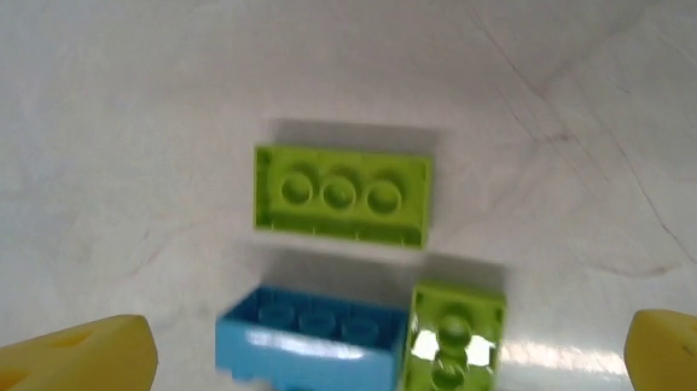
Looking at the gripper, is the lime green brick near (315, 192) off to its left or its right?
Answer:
left
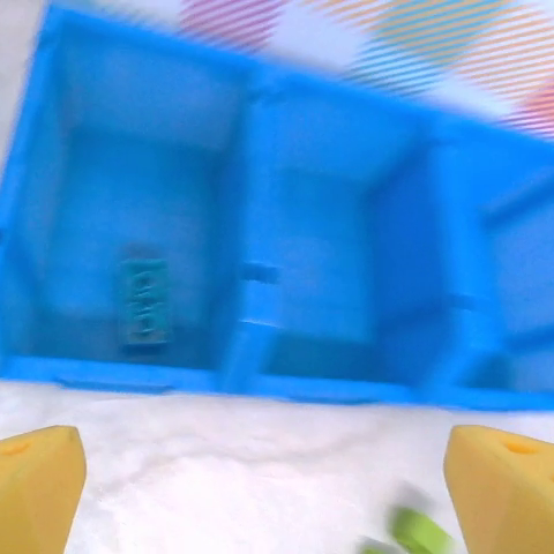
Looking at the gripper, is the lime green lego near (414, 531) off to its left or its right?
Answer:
right
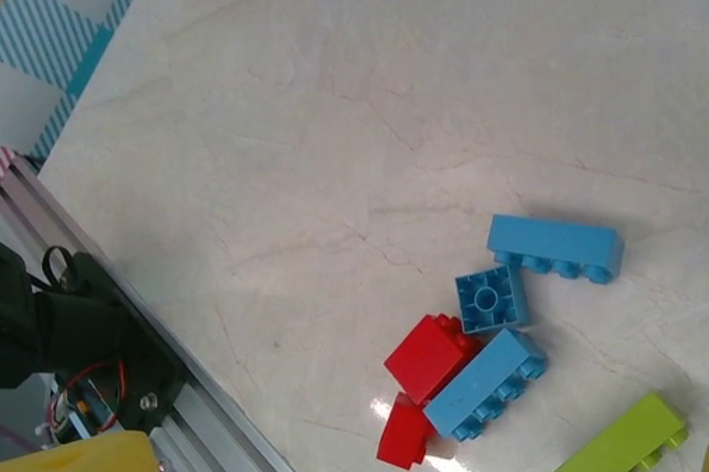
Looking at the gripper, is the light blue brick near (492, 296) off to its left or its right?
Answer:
right
